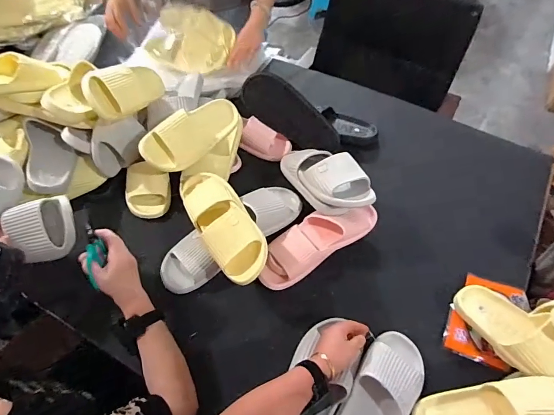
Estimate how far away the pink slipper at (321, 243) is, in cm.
77.8
